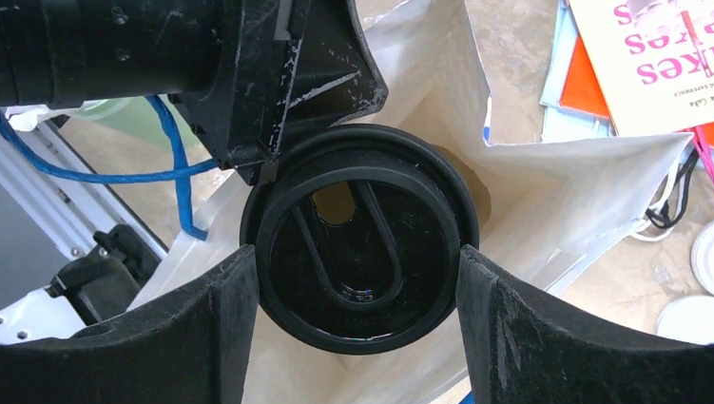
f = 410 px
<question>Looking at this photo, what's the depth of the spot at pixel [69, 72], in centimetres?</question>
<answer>It's roughly 9.5 centimeters from the lens.</answer>
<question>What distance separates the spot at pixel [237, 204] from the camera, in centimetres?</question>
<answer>About 19.0 centimeters from the camera.</answer>
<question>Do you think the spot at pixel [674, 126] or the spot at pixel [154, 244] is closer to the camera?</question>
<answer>The spot at pixel [674, 126] is in front.</answer>
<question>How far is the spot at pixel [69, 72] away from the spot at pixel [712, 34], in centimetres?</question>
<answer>About 55.2 centimeters apart.</answer>
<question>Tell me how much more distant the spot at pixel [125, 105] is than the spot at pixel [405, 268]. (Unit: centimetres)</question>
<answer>21.1 centimeters more distance.</answer>
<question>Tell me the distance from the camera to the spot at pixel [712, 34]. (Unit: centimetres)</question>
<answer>I'd estimate 41.5 centimeters.</answer>
